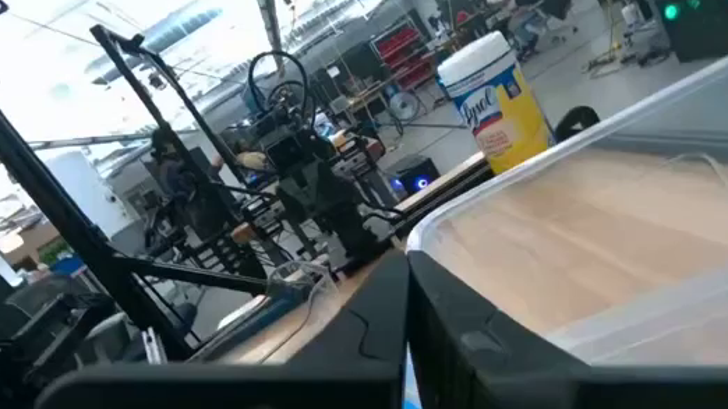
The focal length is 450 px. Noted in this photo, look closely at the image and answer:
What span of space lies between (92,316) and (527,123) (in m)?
0.929

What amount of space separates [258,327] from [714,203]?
2.152 feet

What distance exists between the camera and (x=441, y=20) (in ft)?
16.695

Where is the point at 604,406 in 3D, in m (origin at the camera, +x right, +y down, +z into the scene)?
(0.019, 0.016, 0.036)

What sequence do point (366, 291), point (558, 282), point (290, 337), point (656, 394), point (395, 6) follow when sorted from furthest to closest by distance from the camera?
1. point (395, 6)
2. point (290, 337)
3. point (558, 282)
4. point (366, 291)
5. point (656, 394)

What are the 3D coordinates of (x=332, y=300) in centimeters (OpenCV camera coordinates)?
(-4.9, 14.9, 70.6)

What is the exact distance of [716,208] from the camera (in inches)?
15.57

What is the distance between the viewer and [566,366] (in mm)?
57

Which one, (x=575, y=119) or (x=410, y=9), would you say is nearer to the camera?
(x=575, y=119)

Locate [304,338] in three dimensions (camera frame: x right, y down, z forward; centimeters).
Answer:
(-8.4, 19.0, 64.4)

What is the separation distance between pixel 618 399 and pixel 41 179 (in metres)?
0.809

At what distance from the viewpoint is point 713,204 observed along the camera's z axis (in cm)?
40.2

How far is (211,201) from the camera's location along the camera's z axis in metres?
2.335

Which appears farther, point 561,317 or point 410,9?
point 410,9

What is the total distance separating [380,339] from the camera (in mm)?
64

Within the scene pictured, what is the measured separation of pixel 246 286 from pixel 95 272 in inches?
9.11

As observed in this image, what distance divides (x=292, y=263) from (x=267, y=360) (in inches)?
6.83

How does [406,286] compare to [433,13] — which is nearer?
[406,286]

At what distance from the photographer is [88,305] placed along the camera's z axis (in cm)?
94.5

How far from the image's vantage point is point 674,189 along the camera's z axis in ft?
1.496

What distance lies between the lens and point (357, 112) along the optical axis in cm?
518.1

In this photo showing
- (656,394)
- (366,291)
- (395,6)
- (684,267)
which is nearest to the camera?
(656,394)

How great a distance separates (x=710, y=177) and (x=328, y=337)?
0.510m
